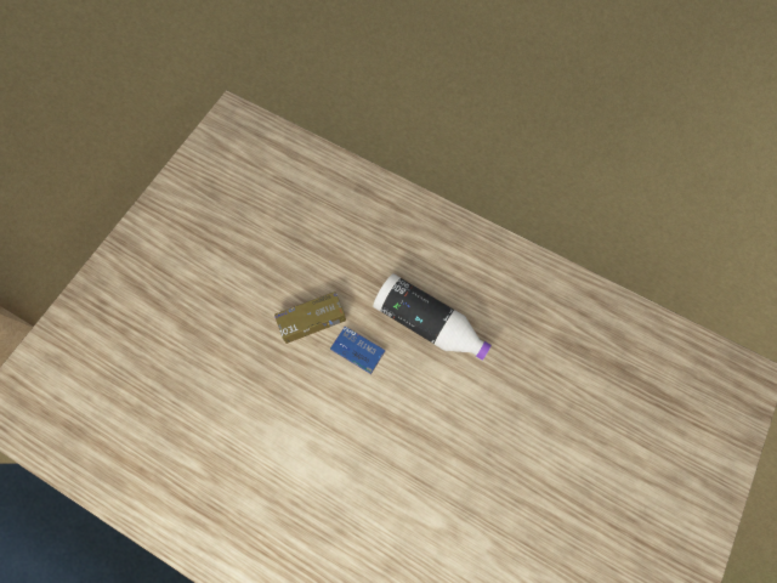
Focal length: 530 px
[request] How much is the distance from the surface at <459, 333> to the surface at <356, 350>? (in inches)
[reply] 7.0 inches
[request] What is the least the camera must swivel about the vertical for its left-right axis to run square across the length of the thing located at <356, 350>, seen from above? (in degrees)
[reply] 61 deg
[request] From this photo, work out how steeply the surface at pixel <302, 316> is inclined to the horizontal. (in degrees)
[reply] 0 deg
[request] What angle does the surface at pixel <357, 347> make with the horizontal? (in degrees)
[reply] 0 deg
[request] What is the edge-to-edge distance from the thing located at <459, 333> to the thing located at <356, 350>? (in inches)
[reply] 2.0 inches
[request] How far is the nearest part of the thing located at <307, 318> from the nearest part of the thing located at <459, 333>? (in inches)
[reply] 2.0 inches
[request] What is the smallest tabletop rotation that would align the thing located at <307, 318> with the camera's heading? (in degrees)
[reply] 66 deg
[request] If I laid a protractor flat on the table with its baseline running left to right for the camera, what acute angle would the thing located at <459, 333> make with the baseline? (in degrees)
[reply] 32 deg
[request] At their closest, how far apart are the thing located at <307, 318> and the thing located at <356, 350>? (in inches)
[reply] 0.4 inches
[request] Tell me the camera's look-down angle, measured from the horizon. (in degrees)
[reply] 71 deg
